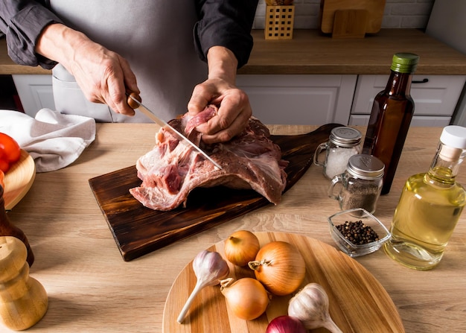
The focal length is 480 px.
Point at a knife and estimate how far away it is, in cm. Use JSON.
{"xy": [165, 125], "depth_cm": 85.3}
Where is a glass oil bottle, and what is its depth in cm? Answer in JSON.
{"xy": [392, 117], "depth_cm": 78.9}
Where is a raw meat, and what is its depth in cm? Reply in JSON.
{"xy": [198, 171], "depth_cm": 82.5}
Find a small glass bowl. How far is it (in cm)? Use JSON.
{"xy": [367, 222], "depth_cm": 78.1}
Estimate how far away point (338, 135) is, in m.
0.86
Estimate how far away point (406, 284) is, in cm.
69.0
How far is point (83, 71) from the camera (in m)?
0.89
